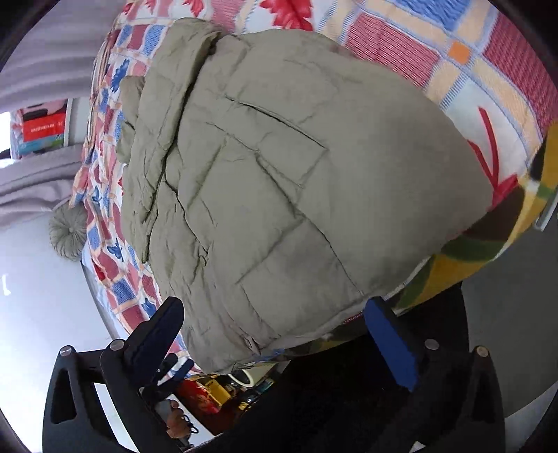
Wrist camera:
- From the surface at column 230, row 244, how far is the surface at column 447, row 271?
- About 21.2cm
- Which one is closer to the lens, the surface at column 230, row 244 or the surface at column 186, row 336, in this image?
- The surface at column 230, row 244
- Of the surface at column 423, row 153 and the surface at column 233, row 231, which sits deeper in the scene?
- The surface at column 233, row 231
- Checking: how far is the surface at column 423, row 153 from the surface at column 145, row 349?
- About 16.2cm
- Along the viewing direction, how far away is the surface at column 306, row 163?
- About 14.6cm
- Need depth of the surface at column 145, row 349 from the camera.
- About 6.7cm
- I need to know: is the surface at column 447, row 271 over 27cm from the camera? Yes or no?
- No
